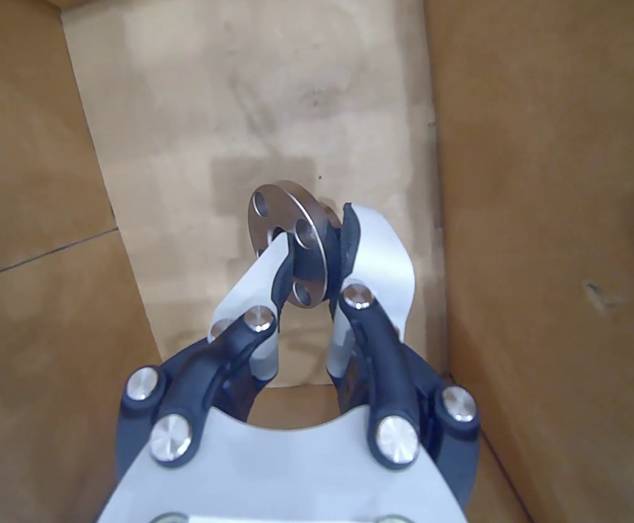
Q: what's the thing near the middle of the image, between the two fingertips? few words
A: round metal flange with holes
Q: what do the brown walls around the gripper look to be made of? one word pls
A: Cardboard
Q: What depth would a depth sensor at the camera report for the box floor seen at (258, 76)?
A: ~0.165 meters
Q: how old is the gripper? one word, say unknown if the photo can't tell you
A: Unknown
